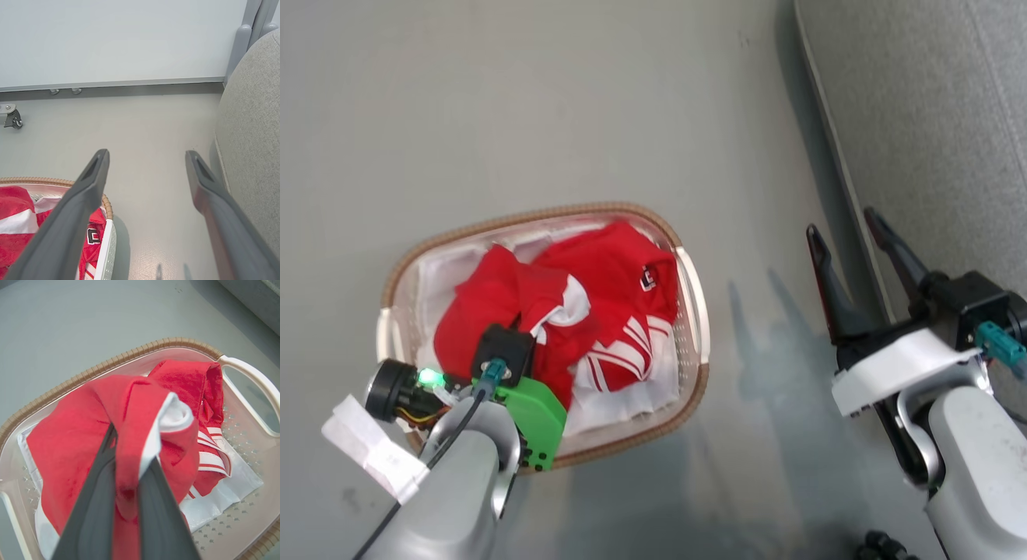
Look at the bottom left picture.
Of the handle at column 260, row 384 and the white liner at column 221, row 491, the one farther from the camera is the white liner.
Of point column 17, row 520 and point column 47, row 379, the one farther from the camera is point column 47, row 379.
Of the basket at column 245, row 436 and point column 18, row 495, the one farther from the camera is the basket at column 245, row 436.
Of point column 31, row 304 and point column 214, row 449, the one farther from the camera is point column 31, row 304.
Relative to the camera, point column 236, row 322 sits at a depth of 43.6 centimetres.
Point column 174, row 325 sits 42.2 centimetres from the camera.
